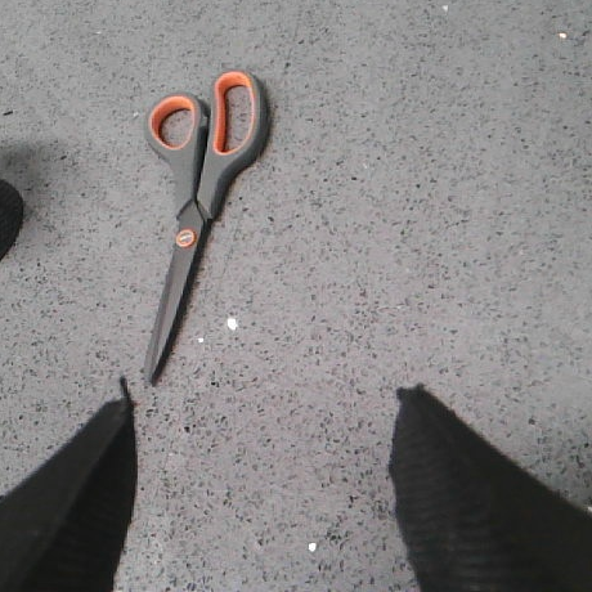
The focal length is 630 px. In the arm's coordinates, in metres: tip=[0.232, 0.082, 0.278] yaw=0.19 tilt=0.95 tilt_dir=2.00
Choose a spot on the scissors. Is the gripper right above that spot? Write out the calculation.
Scissors: pixel (205, 166)
Spot straight below the gripper: (407, 553)
Offset right in the image ≈ -0.081 m
Offset up in the image ≈ 0.205 m
Image right, in the arm's axes = (cos(yaw), sin(yaw)) = (cos(0.19), sin(0.19)) = (0.982, 0.189)
Image up, in the arm's axes = (-sin(yaw), cos(yaw)) = (-0.189, 0.982)
Move = offset right × image right + offset up × image up = -0.081 × (0.982, 0.189) + 0.205 × (-0.189, 0.982) = (-0.118, 0.186) m
New position = tip + move = (0.232, 0.082) + (-0.118, 0.186) = (0.114, 0.268) m
Distance to move = √((-0.118)² + 0.186²) = 0.220 m
Lined up (within 0.02 m)? 0.220 ≥ 0.02, so no
